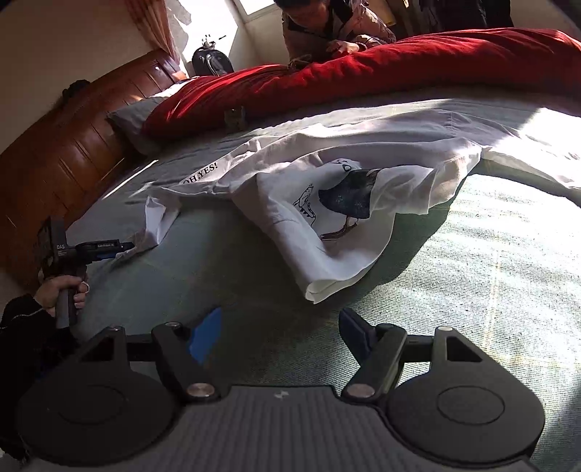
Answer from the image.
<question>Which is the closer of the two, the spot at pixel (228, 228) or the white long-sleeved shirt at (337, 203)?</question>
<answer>white long-sleeved shirt at (337, 203)</answer>
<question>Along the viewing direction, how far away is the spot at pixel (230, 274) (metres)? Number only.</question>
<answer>0.31</answer>
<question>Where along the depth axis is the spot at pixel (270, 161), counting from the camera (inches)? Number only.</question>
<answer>18</answer>
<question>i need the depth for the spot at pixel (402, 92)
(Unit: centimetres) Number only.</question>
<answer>53</answer>
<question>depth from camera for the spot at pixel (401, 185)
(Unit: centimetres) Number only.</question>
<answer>22</answer>
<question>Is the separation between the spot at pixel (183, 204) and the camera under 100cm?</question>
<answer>Yes</answer>
